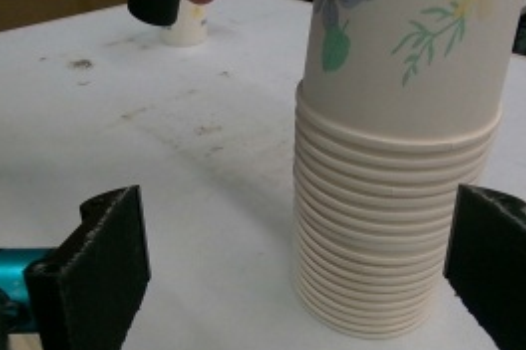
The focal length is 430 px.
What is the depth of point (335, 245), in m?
0.171
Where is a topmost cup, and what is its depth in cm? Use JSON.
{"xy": [407, 56], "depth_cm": 12.1}
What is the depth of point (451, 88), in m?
0.126
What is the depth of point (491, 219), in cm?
9.2
